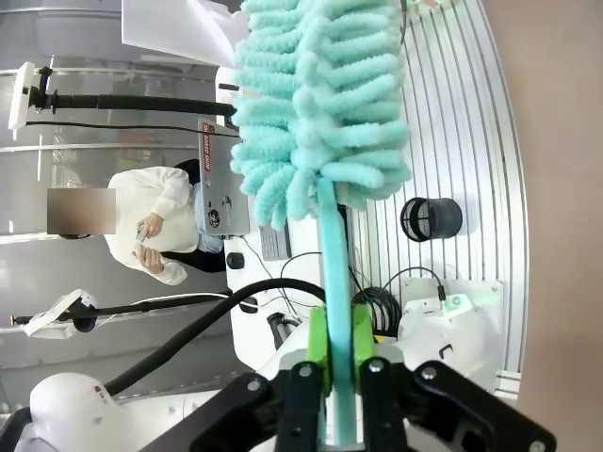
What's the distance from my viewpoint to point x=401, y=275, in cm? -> 71 cm
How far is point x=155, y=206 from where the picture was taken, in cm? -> 136 cm
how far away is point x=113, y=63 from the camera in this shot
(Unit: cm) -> 224 cm
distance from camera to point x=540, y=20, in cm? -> 30 cm
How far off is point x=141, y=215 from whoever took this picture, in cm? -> 136 cm
